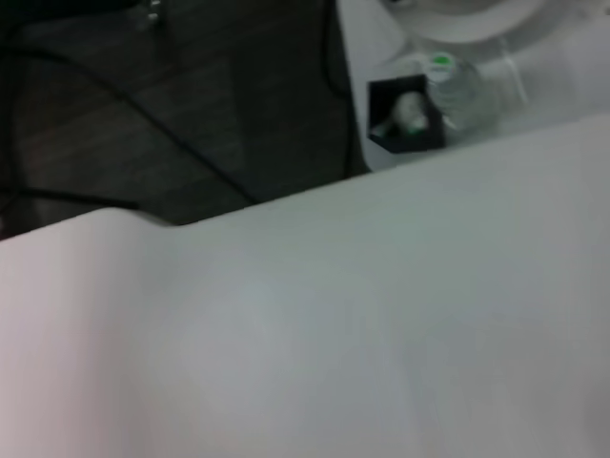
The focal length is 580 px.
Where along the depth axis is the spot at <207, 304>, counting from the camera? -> Approximately 32.3 centimeters.
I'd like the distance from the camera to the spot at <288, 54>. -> Approximately 126.8 centimeters.
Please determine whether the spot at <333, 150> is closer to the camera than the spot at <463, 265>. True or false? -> False.
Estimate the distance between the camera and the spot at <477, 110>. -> Approximately 71.3 centimeters.
